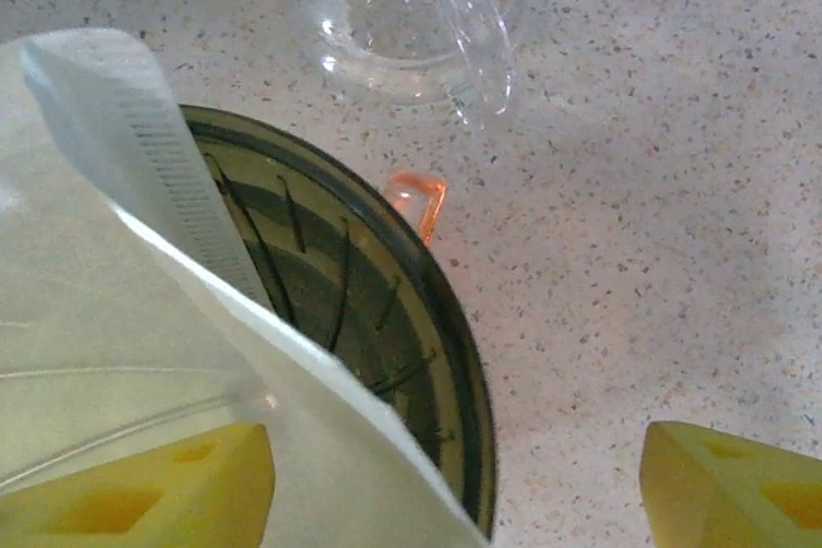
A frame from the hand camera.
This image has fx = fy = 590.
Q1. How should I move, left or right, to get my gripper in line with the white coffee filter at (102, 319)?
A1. From what I can see, left.

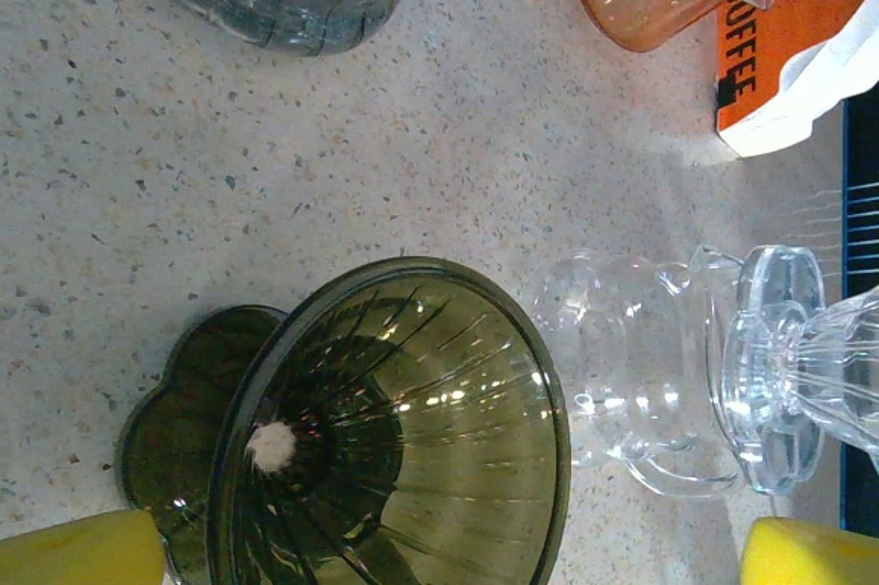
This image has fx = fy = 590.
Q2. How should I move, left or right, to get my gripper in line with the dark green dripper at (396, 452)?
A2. From what I can see, left.

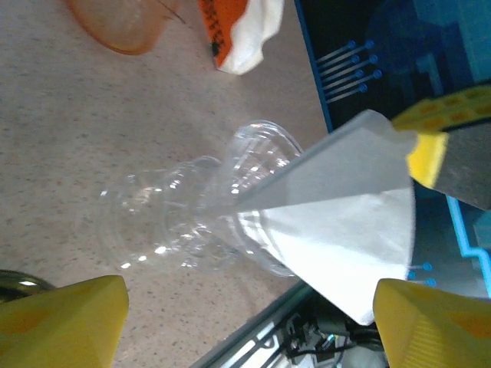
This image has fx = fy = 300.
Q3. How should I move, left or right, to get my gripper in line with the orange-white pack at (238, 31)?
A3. From what I can see, left.

